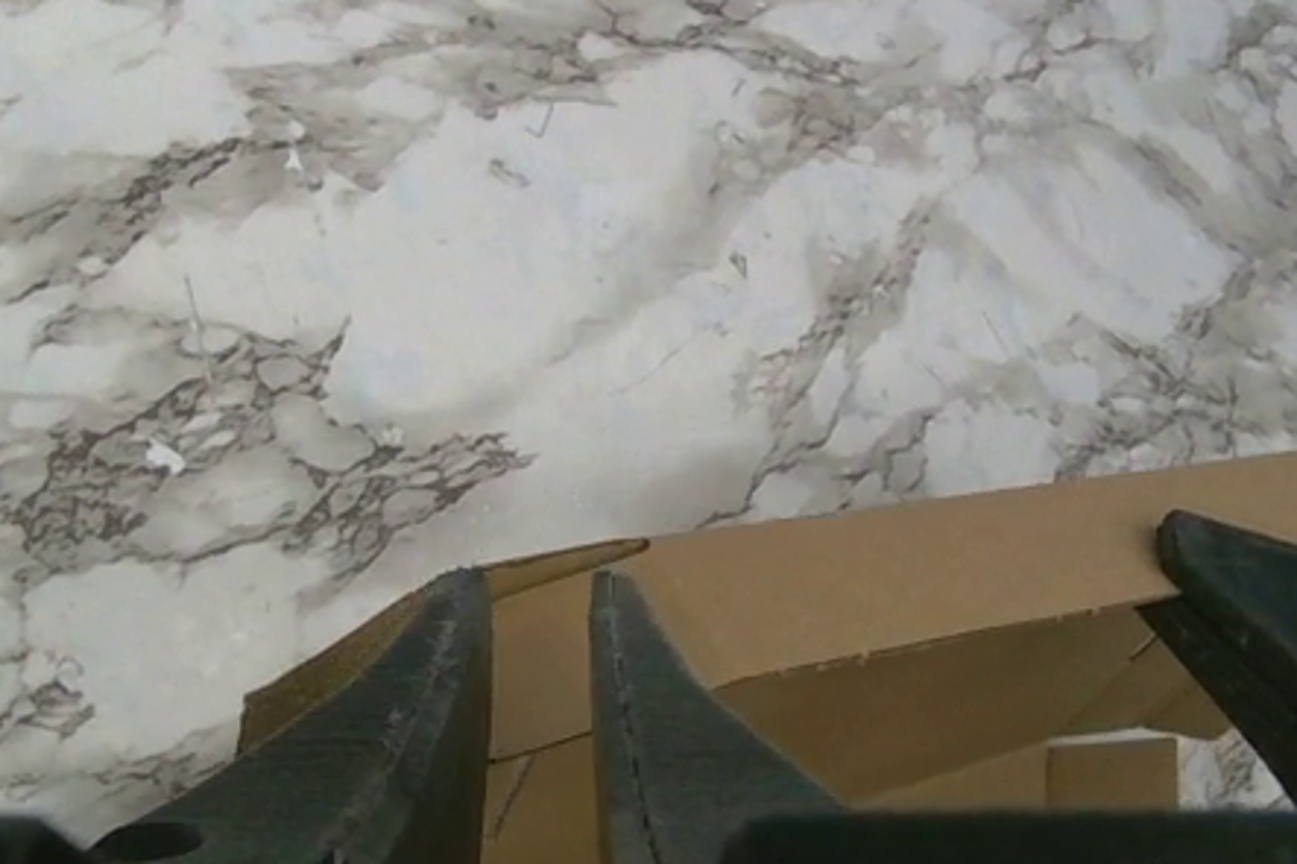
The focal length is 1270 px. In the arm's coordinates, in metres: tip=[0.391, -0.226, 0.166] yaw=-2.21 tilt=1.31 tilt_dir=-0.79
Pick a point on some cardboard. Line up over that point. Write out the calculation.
Cardboard: pixel (920, 637)
Spot straight below the gripper: (213, 769)
Error right in the image ≈ 0.066 m
Error up in the image ≈ 0.005 m
Image right, in the arm's axes = (cos(yaw), sin(yaw)) = (cos(-2.21), sin(-2.21)) = (-0.597, -0.803)
Image up, in the arm's axes = (-sin(yaw), cos(yaw)) = (0.803, -0.597)
Move = error right × image right + error up × image up = 0.066 × (-0.597, -0.803) + 0.005 × (0.803, -0.597) = (-0.035, -0.056) m
Goal = tip + move = (0.391, -0.226) + (-0.035, -0.056) = (0.356, -0.282) m
Distance to move = √((-0.035)² + (-0.056)²) = 0.066 m
Lined up to begin with (within 0.02 m)? 0.066 ≥ 0.02, so no
